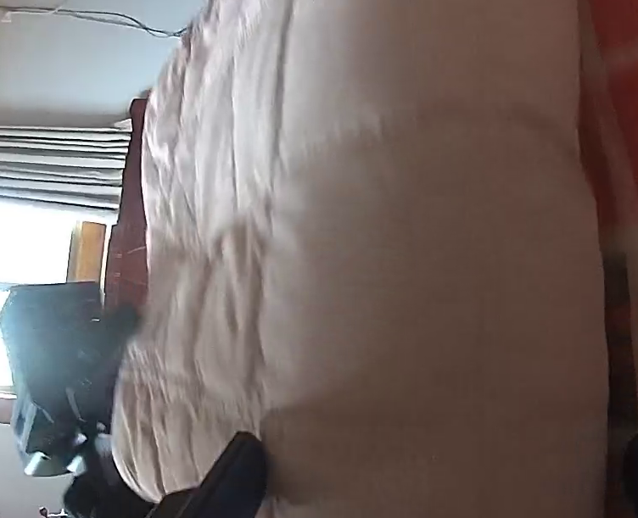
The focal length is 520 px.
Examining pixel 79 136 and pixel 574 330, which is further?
pixel 79 136

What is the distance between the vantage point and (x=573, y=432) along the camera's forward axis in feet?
0.283

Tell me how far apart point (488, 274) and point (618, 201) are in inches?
1.58

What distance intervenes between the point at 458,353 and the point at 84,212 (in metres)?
2.874

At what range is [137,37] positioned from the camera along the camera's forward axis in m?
3.019

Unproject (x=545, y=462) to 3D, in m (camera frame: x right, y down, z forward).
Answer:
(0.041, 0.038, 0.085)

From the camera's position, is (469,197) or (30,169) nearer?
(469,197)

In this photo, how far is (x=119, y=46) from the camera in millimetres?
2970

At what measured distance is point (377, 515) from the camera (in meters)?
0.090

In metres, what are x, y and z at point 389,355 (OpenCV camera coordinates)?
(0.013, 0.017, 0.092)

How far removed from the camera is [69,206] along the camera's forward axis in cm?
260.0

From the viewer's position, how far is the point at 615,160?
102 mm

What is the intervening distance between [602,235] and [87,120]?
3.221 m

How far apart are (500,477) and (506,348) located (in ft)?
0.080

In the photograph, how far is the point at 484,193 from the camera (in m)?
0.090

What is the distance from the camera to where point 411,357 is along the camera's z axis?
0.298 feet
